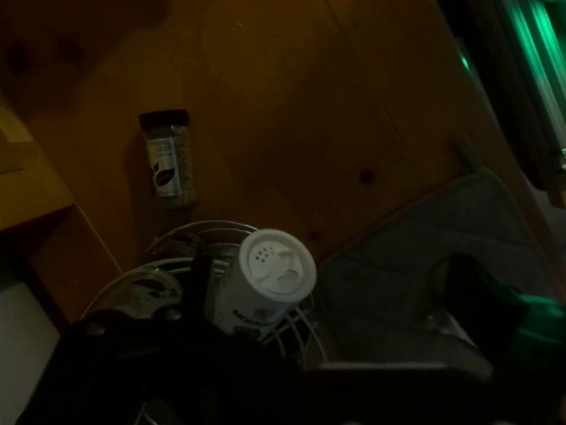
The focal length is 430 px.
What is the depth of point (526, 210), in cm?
41.0
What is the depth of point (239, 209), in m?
0.432
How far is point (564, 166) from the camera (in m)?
0.509
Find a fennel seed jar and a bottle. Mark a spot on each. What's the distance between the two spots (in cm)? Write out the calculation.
Fennel seed jar: pixel (171, 160), depth ≈ 38.6 cm
Bottle: pixel (277, 266), depth ≈ 21.2 cm
Gap in the image plane ≈ 11.2 cm
Depth gap = 38.6 - 21.2 = 17.4 cm
Total distance = √(gap in the image plane² + depth gap²) = √(11.2² + 17.4²) = 20.7 cm
